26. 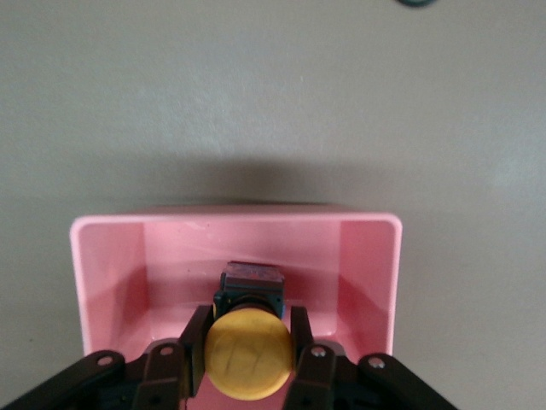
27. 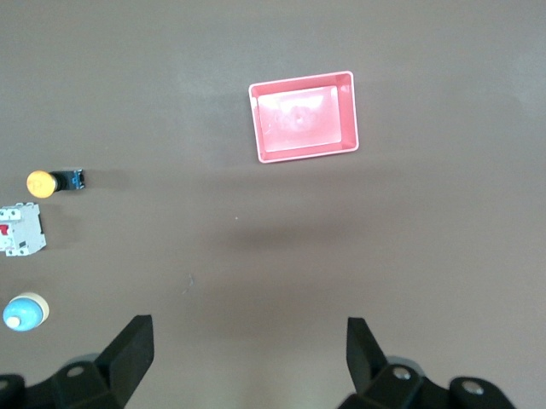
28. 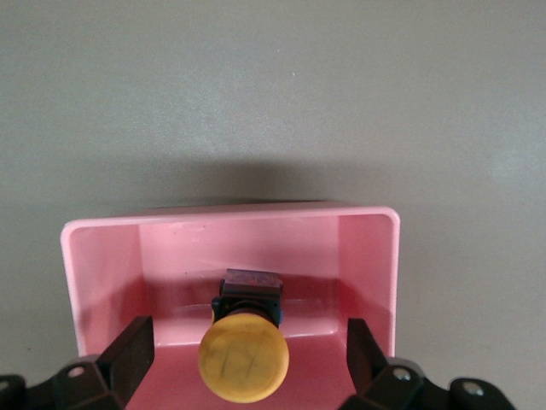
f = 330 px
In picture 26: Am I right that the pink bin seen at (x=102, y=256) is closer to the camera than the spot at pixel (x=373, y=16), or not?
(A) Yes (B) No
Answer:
A
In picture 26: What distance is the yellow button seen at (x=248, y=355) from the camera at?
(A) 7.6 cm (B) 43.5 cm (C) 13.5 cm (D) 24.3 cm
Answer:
C
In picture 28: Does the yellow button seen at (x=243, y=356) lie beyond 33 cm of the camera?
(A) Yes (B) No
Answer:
B
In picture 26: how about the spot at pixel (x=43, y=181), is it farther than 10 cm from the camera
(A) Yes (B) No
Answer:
A
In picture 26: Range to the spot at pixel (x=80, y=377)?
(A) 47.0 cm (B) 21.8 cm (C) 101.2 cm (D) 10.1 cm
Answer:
D
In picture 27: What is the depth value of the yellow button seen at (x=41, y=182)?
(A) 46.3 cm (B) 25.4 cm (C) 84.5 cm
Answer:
A
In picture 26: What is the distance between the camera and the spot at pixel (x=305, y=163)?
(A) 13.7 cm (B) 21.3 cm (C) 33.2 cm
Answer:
B
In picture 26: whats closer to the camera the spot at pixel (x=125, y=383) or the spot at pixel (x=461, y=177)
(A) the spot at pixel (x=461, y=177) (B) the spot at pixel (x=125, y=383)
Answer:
B
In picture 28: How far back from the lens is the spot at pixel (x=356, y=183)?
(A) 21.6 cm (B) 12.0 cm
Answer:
A
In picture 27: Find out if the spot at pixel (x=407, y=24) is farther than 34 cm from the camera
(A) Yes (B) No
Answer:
A
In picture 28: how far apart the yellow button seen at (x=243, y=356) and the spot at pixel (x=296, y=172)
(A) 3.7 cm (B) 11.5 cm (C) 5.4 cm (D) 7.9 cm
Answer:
B
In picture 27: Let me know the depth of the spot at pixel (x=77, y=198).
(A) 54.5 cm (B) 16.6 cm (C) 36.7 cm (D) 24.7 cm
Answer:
A
